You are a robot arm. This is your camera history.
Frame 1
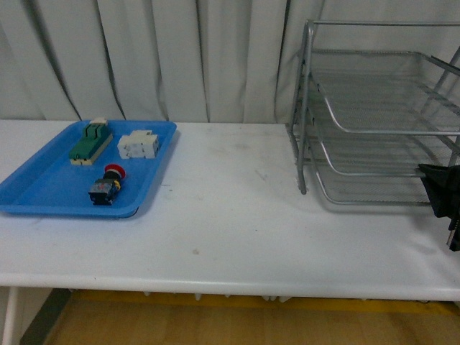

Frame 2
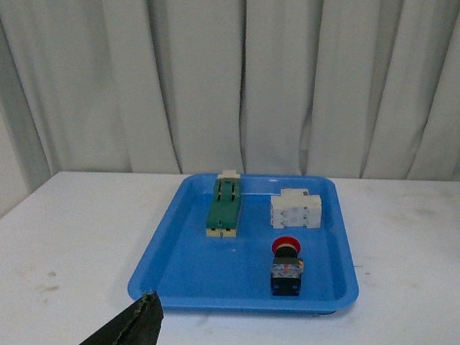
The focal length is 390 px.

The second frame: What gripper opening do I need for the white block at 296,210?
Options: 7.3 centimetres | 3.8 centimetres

7.3 centimetres

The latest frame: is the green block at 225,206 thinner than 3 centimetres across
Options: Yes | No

No

